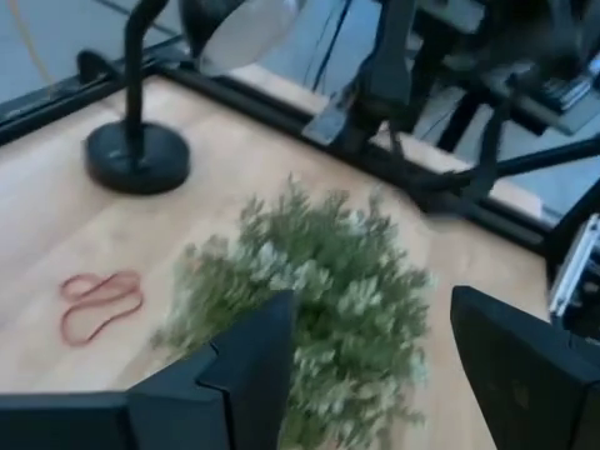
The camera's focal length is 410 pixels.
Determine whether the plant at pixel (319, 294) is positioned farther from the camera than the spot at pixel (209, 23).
no
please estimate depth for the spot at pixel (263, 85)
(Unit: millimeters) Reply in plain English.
The spot at pixel (263, 85) is at a depth of 769 millimeters.
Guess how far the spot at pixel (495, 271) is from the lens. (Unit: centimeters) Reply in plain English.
The range from the camera to the spot at pixel (495, 271) is 56.3 centimeters.
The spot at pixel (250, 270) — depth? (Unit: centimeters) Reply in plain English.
Measured from the camera, the spot at pixel (250, 270) is 23.6 centimeters away.
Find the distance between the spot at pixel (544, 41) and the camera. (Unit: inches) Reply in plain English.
The camera sees the spot at pixel (544, 41) at a depth of 8.4 inches.
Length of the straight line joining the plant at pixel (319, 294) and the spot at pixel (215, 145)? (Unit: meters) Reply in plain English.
The distance separating the plant at pixel (319, 294) and the spot at pixel (215, 145) is roughly 0.449 meters.
